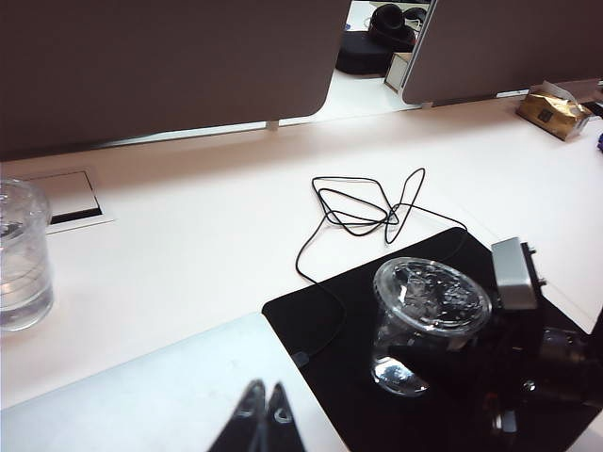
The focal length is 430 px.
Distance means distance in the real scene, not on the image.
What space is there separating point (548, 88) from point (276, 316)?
0.97 meters

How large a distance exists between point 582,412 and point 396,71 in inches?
32.25

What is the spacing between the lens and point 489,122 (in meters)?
1.01

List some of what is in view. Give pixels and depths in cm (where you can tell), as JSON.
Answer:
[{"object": "tangled black cable", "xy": [363, 212]}, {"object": "coffee cup", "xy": [429, 312], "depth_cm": 35.4}, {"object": "laptop", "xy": [142, 396], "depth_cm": 36.9}]

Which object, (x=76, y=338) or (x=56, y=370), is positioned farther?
(x=76, y=338)

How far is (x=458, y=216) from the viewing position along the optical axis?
0.70 m

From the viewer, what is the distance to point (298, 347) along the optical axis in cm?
45.0

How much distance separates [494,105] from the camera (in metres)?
1.09

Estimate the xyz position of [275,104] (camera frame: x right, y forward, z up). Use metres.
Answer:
(-0.058, 0.733, 0.211)

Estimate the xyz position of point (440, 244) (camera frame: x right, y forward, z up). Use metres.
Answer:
(0.192, 0.629, -0.025)

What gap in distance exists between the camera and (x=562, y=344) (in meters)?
0.35

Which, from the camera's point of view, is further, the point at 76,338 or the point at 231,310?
the point at 231,310

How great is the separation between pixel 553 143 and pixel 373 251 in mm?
660

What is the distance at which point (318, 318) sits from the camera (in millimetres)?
484

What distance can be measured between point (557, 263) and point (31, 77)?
2.499 feet

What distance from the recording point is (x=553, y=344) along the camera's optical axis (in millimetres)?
348

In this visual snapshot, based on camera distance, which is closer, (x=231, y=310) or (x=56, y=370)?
(x=56, y=370)

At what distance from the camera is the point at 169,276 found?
0.49 m
